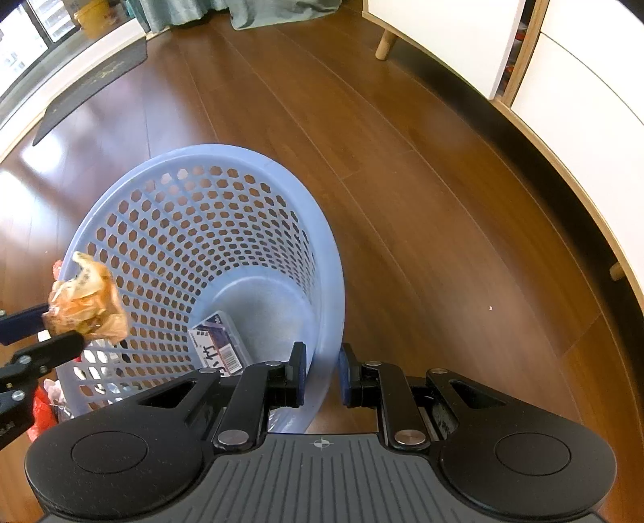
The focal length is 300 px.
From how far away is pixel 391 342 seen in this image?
0.338 metres

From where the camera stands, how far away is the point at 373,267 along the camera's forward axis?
0.373 meters

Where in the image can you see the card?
(219, 342)

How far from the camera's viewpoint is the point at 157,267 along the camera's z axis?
0.222 metres

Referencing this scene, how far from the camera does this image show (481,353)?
0.321m

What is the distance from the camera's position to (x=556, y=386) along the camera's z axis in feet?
0.957

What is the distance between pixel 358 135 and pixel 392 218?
17.7cm

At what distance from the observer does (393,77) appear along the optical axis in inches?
20.07

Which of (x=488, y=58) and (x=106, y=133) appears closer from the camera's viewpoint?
(x=488, y=58)

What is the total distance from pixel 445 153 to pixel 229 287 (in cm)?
39.8

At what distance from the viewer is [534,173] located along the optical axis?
1.317 feet

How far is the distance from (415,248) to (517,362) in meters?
0.204

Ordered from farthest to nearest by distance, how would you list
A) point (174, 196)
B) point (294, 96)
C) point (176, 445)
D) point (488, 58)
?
point (294, 96), point (488, 58), point (174, 196), point (176, 445)

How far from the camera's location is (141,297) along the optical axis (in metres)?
0.215

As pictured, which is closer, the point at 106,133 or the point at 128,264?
the point at 128,264

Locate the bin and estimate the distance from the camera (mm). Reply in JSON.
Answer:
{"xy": [322, 258], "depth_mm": 138}

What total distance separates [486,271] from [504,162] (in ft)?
0.741

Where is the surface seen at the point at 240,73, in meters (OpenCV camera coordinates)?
(-0.207, -0.529, 0.565)

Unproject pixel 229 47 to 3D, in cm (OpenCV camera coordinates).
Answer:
(-28.6, -72.2, 63.2)
